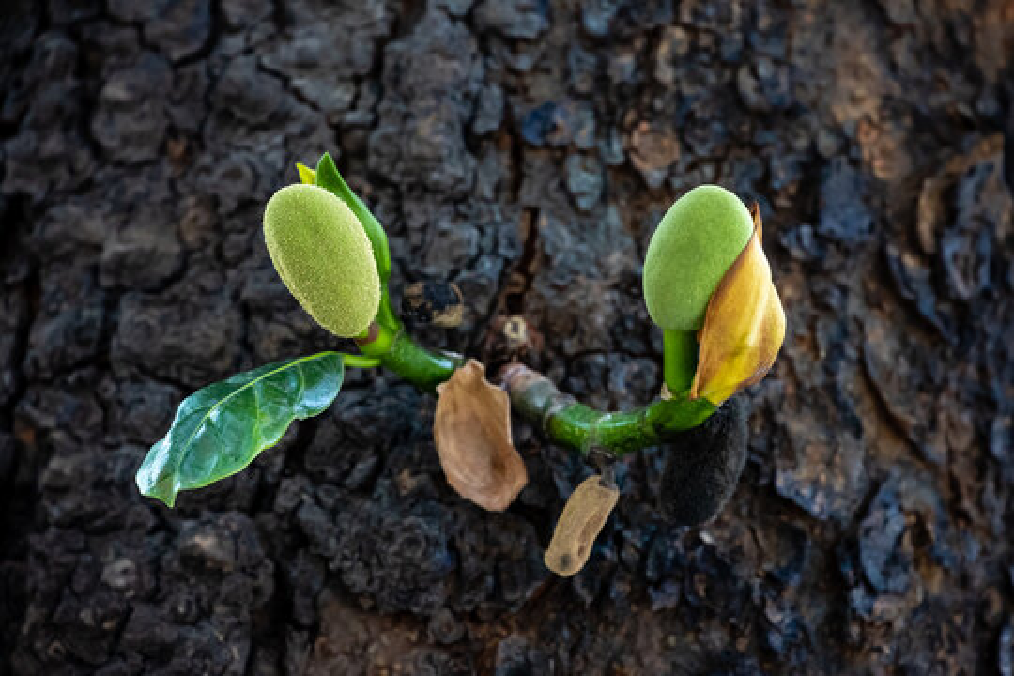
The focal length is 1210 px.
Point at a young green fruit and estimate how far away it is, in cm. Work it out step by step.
Location: (323, 258)
Edges: (286, 186), (363, 331)
Apparent span = sqrt((363 - 286)**2 + (331 - 186)**2) = 164 px
Real span ~ 4.0 cm
Depth = focal length * real span / apparent span = 1210 * 4.0 / 164 = 29.5 cm
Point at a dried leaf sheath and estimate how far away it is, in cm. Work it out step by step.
Location: (740, 325)
Edges: (720, 402), (759, 211)
Apparent span = sqrt((759 - 720)**2 + (402 - 211)**2) = 195 px
Real span ~ 4.6 cm
Depth = focal length * real span / apparent span = 1210 * 4.6 / 195 = 28.5 cm
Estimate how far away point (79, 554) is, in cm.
35.5
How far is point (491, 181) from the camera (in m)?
0.39
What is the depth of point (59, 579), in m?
0.35
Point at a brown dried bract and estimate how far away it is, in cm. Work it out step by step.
Location: (477, 440)
Edges: (459, 368), (496, 509)
Apparent span = sqrt((496 - 459)**2 + (509 - 368)**2) = 146 px
Real span ~ 4.1 cm
Depth = focal length * real span / apparent span = 1210 * 4.1 / 146 = 34.0 cm
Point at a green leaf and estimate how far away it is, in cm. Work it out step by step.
Location: (237, 423)
Edges: (138, 485), (340, 357)
Apparent span = sqrt((340 - 138)**2 + (485 - 357)**2) = 239 px
Real span ~ 6.0 cm
Depth = focal length * real span / apparent span = 1210 * 6.0 / 239 = 30.4 cm
